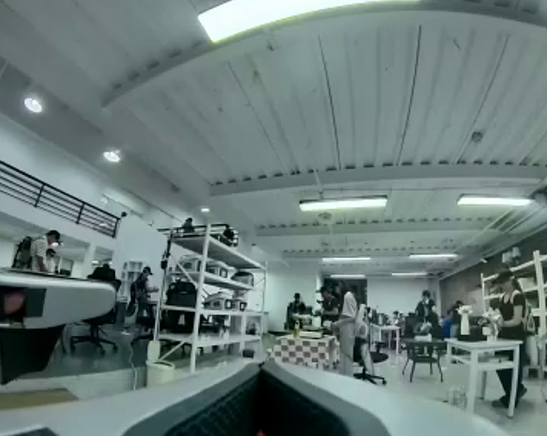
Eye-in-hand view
Work out how far pixel x=308, y=204 is from the camera's viewpoint. [centimetres]
328 centimetres
What distance separates pixel x=255, y=218 from the camera? [centimetres]
484 centimetres
How far would I have to move to get from pixel x=392, y=298 to pixel x=255, y=218 in a straight line? [centimetres]
392 centimetres
If you measured from the camera, would pixel x=209, y=275 or pixel x=392, y=298 be closer?
pixel x=209, y=275
If I'm looking through this camera, how far away is pixel x=211, y=353? [centimetres]
353 centimetres
Find the depth of pixel x=363, y=149. [centimetres]
264 centimetres
Need depth of pixel x=391, y=171 from the camera. [centimetres]
281 centimetres
